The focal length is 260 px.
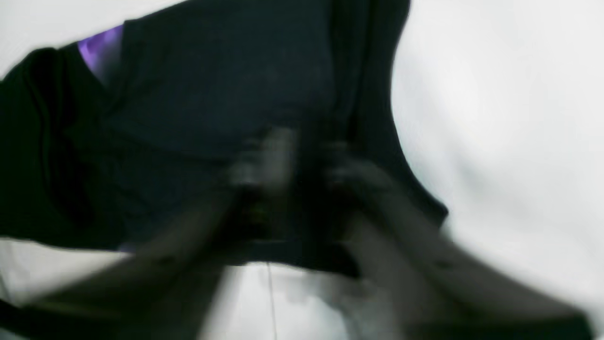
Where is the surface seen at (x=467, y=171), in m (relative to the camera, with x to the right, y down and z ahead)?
(0.105, 0.000, 0.164)

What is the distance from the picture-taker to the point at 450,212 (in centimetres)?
16.7

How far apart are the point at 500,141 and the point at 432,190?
49 mm

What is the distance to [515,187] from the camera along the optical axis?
0.158 metres

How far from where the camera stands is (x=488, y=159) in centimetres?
16.1

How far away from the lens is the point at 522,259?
15.9cm

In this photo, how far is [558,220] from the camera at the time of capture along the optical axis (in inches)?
6.03

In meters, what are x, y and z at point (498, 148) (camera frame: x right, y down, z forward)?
(0.121, -0.013, 0.159)

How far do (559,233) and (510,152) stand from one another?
0.184 ft

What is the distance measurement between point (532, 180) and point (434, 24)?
11.3cm

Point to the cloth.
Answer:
(212, 70)

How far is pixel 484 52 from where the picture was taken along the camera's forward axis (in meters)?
0.157

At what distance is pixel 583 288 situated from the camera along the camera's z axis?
15.1 cm

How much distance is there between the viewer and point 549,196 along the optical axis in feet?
0.504
